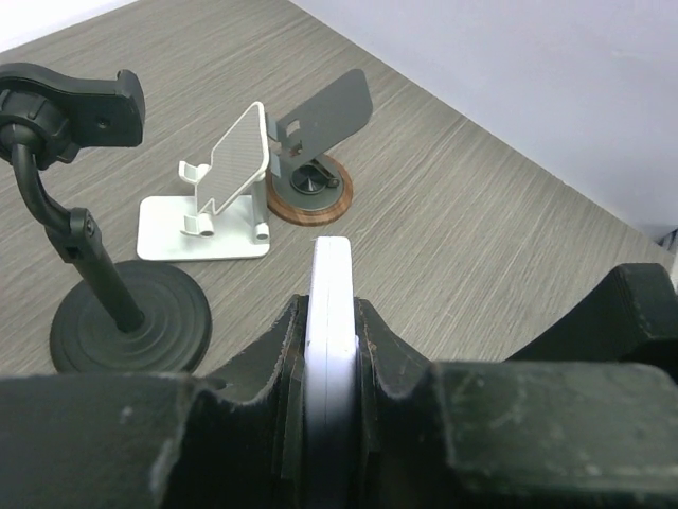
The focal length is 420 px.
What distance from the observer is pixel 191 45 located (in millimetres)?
492

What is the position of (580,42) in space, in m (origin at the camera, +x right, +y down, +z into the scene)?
(0.261, -0.232, 0.447)

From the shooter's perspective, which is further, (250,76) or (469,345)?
(250,76)

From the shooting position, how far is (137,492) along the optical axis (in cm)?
2.9

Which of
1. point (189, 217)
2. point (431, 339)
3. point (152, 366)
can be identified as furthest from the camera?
point (431, 339)

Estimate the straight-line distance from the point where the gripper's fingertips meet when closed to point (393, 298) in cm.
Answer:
23.5

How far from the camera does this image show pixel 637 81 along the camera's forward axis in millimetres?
438

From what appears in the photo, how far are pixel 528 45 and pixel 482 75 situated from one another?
0.213 feet

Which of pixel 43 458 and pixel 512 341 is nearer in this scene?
pixel 43 458

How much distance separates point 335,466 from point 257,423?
0.167 ft

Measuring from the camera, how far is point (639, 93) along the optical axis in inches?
17.49

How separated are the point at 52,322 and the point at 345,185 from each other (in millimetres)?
276

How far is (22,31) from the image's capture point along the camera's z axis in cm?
44.9

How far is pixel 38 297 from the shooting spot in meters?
0.315

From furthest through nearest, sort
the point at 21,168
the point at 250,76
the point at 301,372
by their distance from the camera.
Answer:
1. the point at 250,76
2. the point at 21,168
3. the point at 301,372

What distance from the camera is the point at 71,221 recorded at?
0.189 m

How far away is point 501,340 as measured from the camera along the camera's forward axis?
37.8 centimetres

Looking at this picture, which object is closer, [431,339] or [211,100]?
[431,339]

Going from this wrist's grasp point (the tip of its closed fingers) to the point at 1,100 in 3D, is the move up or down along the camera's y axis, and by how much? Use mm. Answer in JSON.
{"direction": "up", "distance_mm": 74}

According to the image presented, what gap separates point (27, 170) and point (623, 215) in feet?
2.031

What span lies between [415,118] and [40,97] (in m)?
0.422

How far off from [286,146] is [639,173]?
428 millimetres

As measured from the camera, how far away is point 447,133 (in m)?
0.505

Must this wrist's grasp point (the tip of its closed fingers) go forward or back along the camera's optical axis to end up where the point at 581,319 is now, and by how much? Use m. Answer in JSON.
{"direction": "back", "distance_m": 0.036}

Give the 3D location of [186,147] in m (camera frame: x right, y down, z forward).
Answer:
(-0.153, -0.109, 0.415)

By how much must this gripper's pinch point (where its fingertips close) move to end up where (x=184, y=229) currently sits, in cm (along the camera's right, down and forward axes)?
(-11.3, -3.9, 16.1)

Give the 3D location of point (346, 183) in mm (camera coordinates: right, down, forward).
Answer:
(7, -74, 422)
